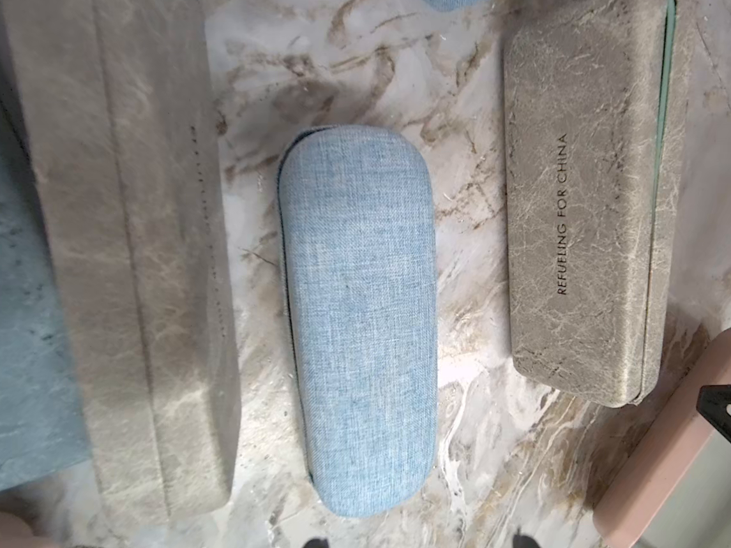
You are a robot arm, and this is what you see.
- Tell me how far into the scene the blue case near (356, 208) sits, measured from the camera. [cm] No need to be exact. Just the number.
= 16
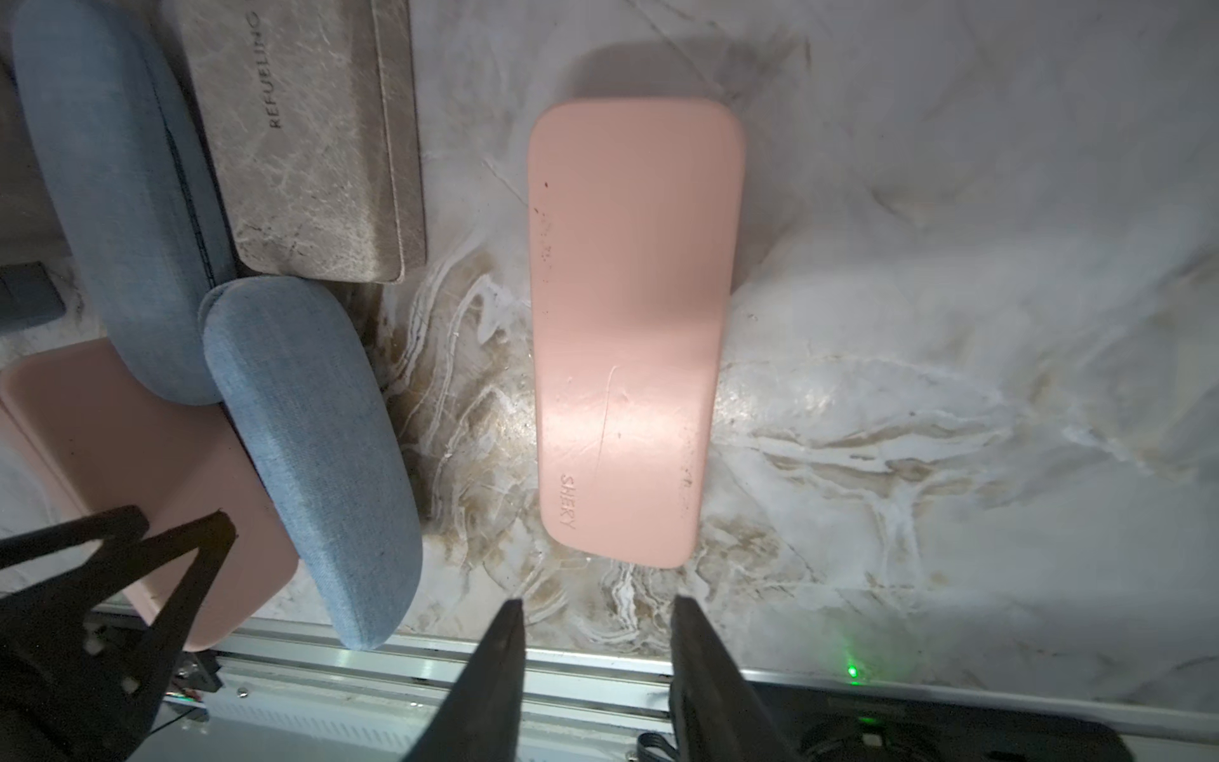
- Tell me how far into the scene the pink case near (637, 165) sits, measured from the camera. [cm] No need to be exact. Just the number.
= 13
